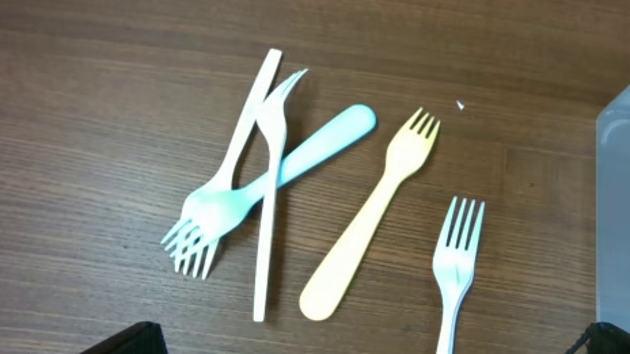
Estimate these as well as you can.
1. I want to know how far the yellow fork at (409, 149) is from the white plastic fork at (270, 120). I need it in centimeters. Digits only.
9.4
